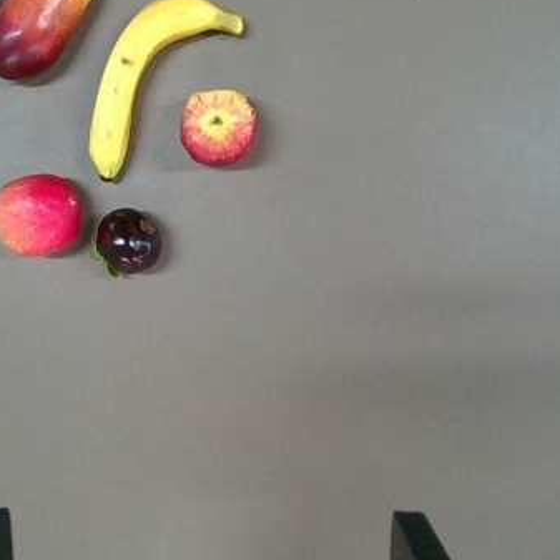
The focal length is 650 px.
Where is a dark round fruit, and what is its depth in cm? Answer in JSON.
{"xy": [127, 235], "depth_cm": 57.8}
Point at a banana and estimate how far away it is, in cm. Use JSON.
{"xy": [181, 15], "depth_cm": 56.8}
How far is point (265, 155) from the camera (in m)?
0.61
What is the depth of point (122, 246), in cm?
57.8
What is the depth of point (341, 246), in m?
0.62
